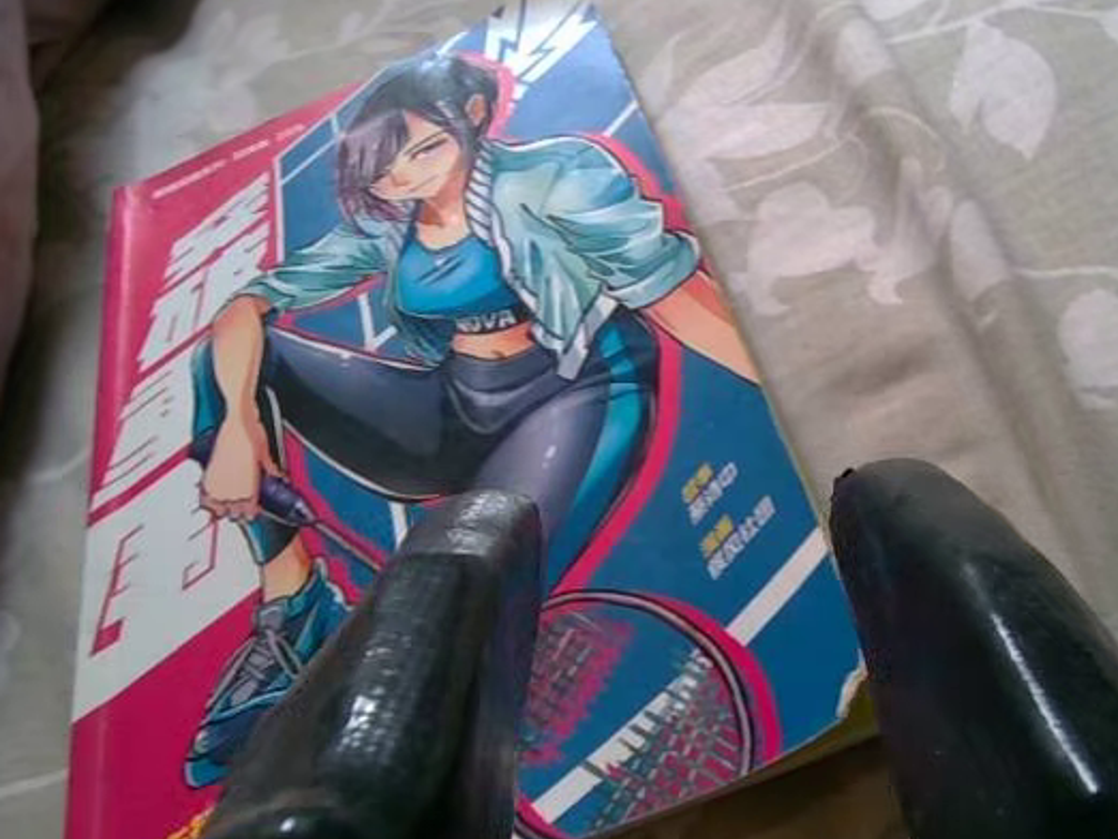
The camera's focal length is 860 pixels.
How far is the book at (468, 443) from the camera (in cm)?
17.8
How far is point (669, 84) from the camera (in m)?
0.20
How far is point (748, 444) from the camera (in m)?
0.15
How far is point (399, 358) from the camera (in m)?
0.18
